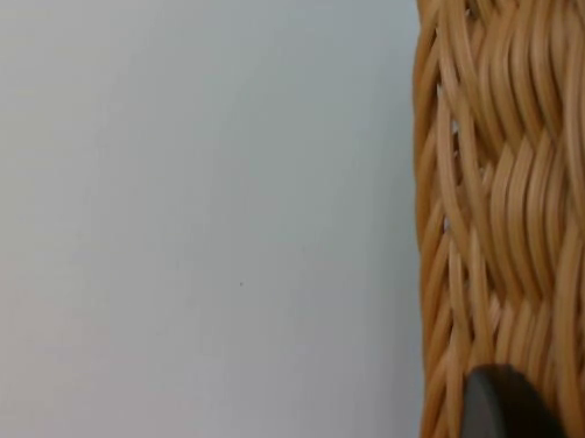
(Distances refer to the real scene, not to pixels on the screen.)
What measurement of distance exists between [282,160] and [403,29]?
0.097m

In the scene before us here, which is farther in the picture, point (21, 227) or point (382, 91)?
point (382, 91)

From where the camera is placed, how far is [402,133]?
0.333 m

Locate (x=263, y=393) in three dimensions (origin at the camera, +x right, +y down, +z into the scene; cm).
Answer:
(-1.1, 6.8, 28.1)

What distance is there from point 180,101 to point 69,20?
49mm

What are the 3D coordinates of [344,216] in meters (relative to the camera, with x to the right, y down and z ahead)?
(0.023, -0.001, 0.310)

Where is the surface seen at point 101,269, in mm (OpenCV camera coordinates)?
(-67, 18, 253)

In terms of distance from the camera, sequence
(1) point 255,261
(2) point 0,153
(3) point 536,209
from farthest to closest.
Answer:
(1) point 255,261, (2) point 0,153, (3) point 536,209

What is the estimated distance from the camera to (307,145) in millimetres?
304

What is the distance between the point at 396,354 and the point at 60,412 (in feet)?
0.475

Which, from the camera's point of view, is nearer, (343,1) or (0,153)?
(0,153)

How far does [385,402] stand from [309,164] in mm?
107

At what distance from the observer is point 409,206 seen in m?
0.330

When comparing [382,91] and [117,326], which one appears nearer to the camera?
[117,326]

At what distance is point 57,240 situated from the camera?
0.807 ft

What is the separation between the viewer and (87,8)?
260mm

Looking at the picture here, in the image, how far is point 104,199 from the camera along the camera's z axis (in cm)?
25.6

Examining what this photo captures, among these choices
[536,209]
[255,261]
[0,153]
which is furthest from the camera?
[255,261]

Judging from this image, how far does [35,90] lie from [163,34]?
55 mm

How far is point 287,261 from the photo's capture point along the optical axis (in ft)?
0.961

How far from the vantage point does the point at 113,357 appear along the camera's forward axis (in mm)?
252

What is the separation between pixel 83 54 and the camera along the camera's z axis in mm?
257

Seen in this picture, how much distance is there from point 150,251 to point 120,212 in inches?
0.71
